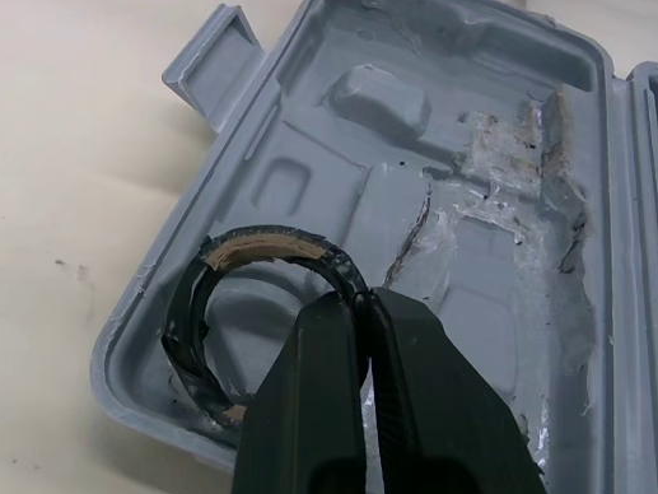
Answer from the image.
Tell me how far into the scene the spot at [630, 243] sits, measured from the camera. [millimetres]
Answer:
151mm
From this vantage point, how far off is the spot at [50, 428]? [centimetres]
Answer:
10.2cm
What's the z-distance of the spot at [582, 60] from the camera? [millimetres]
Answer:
206mm
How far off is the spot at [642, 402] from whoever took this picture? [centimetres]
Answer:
12.0cm
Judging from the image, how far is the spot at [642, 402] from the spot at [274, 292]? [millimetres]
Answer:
93mm
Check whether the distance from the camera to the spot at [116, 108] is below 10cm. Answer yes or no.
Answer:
no
